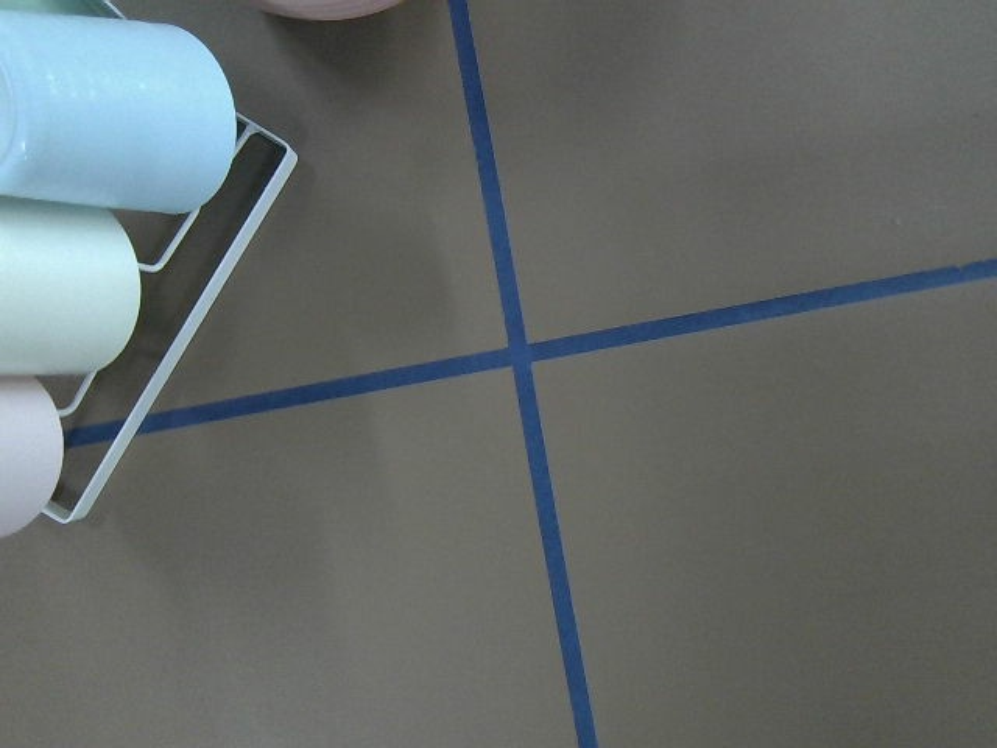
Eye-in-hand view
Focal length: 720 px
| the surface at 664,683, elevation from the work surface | 0.0 centimetres |
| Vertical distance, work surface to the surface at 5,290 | 13.0 centimetres |
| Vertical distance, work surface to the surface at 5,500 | 10.1 centimetres |
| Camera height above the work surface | 38.1 centimetres |
